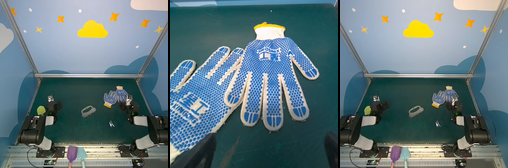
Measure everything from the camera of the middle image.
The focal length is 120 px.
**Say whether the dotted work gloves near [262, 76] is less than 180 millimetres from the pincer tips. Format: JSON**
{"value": true}

